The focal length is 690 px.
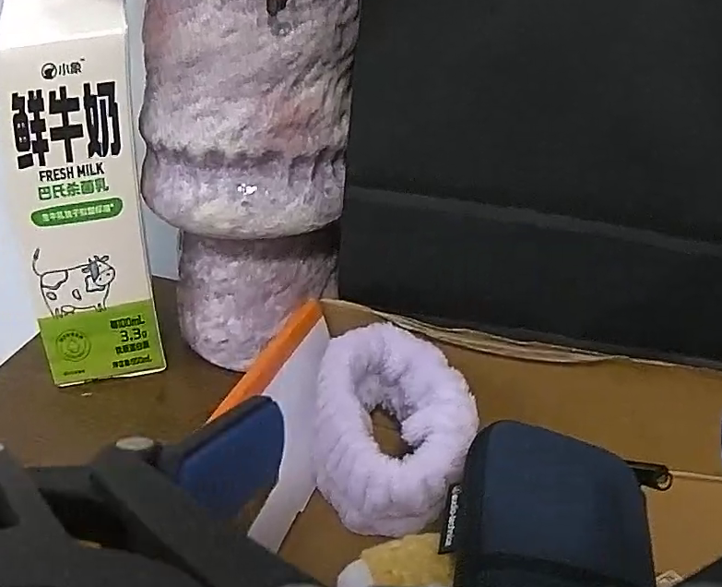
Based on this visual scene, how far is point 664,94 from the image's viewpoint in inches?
10.71

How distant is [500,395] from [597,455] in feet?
0.333

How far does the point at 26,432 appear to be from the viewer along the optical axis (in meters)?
0.354

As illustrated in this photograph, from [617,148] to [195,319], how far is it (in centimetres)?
26.1

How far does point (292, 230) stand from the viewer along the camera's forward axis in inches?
14.06

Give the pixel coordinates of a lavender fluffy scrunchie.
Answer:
(392, 428)

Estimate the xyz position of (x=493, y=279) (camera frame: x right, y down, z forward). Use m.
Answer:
(0.065, -0.007, 0.336)

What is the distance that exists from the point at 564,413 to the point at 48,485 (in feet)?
0.938

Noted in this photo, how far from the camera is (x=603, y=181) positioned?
0.299 meters

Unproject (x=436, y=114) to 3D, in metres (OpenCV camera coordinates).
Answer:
(0.034, -0.083, 0.312)

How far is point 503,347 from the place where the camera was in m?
0.328

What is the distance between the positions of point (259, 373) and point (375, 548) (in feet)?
0.313

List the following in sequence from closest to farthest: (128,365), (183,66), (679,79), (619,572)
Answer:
(619,572) → (679,79) → (183,66) → (128,365)

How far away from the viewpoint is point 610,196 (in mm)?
301

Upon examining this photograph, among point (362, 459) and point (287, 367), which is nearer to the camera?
point (362, 459)

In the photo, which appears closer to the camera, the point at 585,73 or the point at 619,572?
the point at 619,572

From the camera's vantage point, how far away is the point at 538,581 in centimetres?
18.8

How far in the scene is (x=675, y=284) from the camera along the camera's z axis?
306 millimetres
